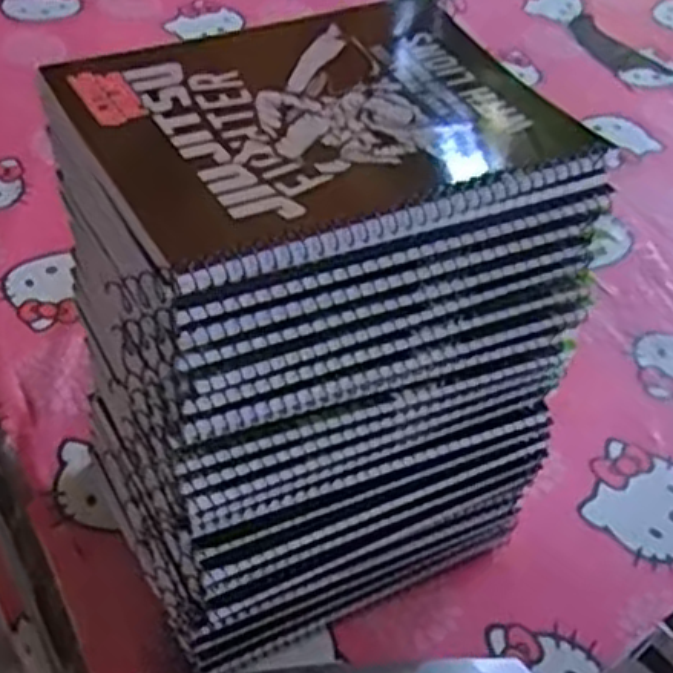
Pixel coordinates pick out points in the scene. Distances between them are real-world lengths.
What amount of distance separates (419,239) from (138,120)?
0.413 feet

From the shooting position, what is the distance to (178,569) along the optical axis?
42.2 cm

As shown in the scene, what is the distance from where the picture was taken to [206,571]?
1.416ft

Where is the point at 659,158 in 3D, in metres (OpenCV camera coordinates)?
(0.288, -0.158, 0.892)

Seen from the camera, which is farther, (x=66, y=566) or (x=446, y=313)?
(x=66, y=566)

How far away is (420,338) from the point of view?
40.7 centimetres

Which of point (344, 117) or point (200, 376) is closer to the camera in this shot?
point (200, 376)

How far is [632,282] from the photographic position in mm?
755

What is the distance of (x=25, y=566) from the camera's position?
1.714 feet

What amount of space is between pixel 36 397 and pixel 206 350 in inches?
11.58

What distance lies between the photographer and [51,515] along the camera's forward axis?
54.6cm

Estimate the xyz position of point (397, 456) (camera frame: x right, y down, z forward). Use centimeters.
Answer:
(2.9, 5.6, 45.5)

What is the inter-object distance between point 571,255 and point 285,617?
22.6 centimetres

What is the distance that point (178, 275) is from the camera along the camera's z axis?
32.7cm

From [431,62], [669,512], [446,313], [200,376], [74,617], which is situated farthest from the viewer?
[669,512]

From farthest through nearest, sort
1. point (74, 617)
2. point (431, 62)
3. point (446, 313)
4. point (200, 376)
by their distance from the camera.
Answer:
point (74, 617) > point (431, 62) > point (446, 313) > point (200, 376)

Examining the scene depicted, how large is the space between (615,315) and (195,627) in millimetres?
413

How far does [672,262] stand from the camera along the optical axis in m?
0.784

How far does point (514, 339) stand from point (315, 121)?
0.422ft

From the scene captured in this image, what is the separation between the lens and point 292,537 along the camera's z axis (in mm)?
449

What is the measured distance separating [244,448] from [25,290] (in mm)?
341

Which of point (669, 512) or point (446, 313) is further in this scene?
point (669, 512)

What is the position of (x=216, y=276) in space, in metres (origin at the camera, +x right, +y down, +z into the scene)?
(-0.041, -0.020, 0.333)
